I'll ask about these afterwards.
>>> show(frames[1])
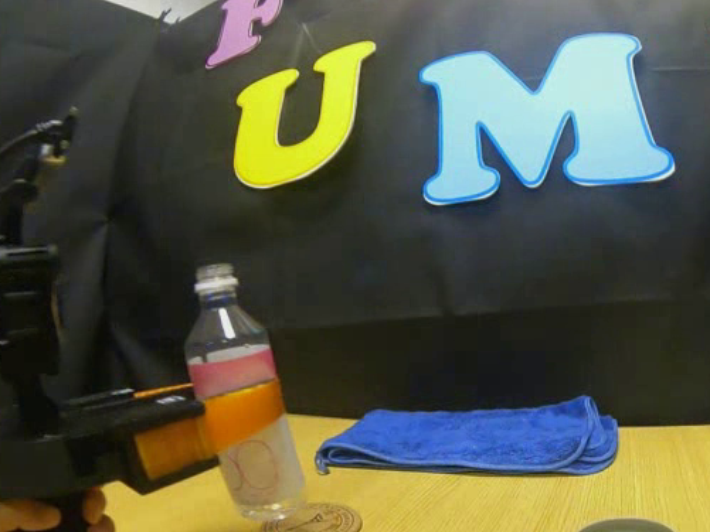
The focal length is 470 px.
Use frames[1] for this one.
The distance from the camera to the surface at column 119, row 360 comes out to eighty-six centimetres.
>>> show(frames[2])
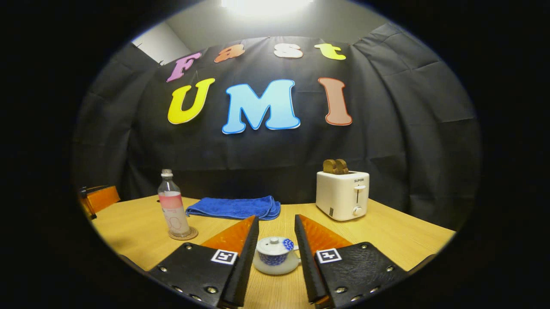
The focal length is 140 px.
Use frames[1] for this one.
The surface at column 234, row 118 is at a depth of eighty-four centimetres.
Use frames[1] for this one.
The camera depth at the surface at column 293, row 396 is seventy-four centimetres.
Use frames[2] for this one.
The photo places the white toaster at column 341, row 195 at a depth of thirty-four centimetres.
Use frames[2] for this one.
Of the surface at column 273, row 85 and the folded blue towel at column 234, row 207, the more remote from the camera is the surface at column 273, row 85.
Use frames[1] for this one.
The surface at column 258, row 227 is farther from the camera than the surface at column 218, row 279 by forty-eight centimetres.
